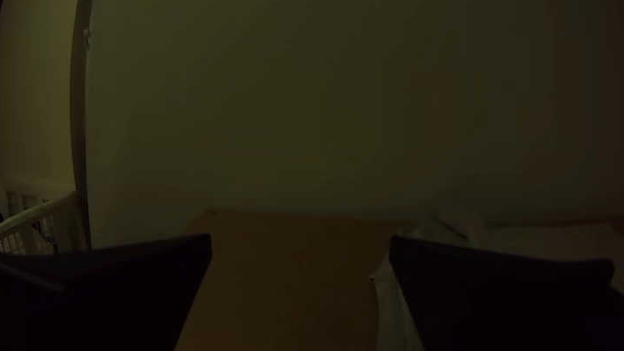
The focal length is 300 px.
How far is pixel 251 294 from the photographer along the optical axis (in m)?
0.326

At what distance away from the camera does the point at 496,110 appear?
54.2 centimetres

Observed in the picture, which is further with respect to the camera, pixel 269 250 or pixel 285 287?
pixel 269 250

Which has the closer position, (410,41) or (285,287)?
(285,287)

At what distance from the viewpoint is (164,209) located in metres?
0.626

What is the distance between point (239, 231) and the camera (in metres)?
0.500

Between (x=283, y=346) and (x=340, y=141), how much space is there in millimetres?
404

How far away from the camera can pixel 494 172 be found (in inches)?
22.48

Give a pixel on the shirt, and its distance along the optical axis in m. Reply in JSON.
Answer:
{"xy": [399, 336], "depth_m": 0.256}

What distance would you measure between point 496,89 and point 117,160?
34.00 inches

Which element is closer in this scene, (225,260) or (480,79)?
(225,260)

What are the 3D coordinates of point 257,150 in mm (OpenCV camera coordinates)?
(-106, -48, 586)

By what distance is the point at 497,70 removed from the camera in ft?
1.715

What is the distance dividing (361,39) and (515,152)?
41.4cm

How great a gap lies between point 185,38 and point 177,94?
0.402 ft

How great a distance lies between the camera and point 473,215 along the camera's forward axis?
570mm

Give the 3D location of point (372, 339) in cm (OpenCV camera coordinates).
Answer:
(5.9, 15.9, 25.8)

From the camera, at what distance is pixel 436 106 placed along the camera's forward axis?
0.550 m
